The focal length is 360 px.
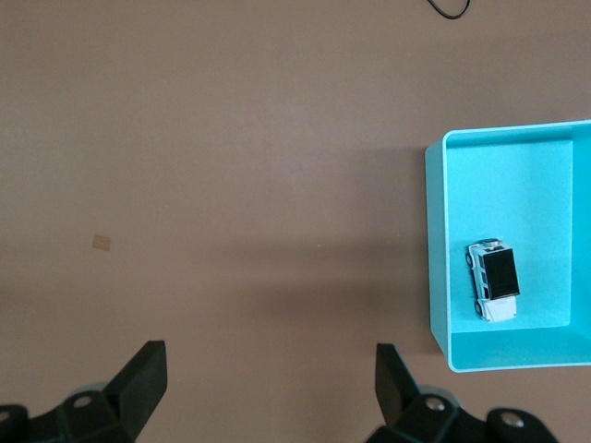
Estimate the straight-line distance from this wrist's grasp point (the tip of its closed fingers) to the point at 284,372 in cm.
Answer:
46.3

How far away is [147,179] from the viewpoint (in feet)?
1.84

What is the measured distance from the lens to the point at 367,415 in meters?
0.59

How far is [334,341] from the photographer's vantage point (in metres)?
0.58

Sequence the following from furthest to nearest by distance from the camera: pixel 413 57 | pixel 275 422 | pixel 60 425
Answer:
pixel 275 422 > pixel 413 57 > pixel 60 425

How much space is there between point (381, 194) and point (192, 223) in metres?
0.30

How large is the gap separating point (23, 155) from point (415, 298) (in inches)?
26.12

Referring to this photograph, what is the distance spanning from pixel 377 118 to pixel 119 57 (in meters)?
0.40

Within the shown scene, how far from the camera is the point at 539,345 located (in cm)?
51.9

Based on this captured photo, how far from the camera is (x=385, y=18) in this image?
1.715 ft

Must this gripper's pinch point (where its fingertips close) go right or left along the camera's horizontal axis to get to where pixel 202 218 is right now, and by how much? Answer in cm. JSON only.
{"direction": "left", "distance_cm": 13.9}

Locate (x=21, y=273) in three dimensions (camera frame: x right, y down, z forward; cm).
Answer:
(-45.6, 8.4, 58.5)

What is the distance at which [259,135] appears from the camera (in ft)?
1.79

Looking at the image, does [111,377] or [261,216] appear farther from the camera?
[111,377]

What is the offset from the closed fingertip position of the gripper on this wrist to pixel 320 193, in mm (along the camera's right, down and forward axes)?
(46, -105, 390)

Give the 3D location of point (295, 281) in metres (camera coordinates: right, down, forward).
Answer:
(-0.004, 0.092, 0.570)

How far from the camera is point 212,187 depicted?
0.56 meters

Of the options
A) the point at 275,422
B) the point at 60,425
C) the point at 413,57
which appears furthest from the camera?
the point at 275,422

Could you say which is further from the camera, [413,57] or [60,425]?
[413,57]

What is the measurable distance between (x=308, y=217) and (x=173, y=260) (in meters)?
0.23

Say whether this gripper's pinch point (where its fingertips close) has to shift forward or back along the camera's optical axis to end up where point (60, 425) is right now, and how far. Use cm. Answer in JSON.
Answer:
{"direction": "back", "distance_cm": 6.6}

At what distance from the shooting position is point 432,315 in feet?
1.80

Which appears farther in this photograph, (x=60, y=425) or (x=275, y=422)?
(x=275, y=422)

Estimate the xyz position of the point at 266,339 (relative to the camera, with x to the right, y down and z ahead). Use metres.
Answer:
(-0.051, 0.190, 0.582)

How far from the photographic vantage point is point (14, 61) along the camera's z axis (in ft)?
1.80

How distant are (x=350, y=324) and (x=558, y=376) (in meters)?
0.35

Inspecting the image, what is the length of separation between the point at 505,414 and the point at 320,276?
471 mm
